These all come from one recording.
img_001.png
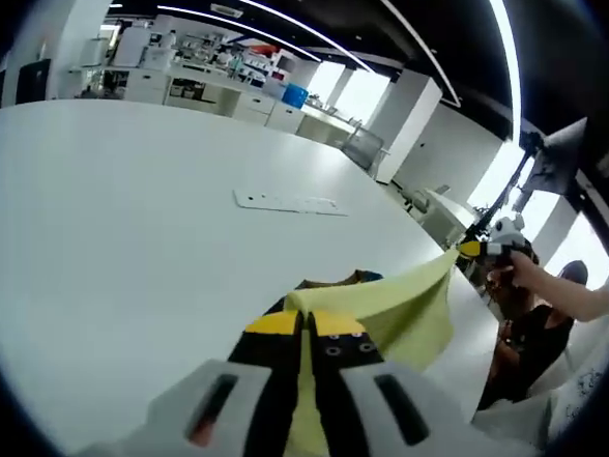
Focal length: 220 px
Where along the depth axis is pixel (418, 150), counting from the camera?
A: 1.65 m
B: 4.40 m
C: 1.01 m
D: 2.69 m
B
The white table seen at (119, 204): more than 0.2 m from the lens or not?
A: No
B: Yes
B
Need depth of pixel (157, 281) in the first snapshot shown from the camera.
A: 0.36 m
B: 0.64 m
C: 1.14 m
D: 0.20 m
D
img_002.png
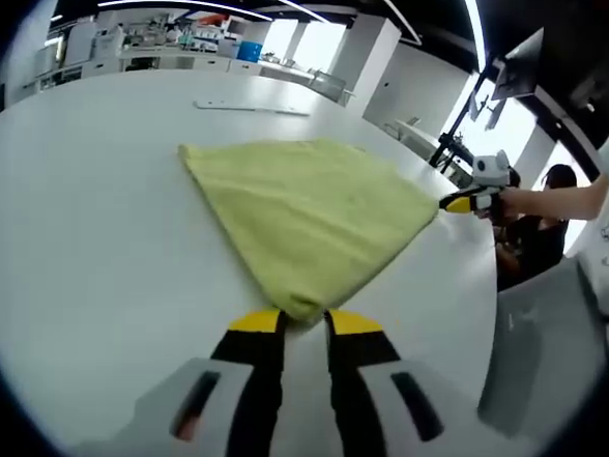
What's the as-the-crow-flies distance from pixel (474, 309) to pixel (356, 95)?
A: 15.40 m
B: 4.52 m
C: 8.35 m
B
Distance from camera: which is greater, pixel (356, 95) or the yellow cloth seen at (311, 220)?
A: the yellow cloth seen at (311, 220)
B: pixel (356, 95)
B
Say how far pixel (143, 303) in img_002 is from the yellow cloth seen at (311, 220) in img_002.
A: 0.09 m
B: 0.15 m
B
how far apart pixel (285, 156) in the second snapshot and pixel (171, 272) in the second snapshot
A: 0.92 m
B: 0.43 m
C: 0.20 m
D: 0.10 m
C
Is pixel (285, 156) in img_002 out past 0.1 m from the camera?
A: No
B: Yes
B
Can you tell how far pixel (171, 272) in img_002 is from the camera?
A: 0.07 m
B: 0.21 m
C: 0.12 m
C
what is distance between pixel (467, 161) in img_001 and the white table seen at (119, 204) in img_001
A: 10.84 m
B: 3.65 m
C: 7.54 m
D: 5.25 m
D
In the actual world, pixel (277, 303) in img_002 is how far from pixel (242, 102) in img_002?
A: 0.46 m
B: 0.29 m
A
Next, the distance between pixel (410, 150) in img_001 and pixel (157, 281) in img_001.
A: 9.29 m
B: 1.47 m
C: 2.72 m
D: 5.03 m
D
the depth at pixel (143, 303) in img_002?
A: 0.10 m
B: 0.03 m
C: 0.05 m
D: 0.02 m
A
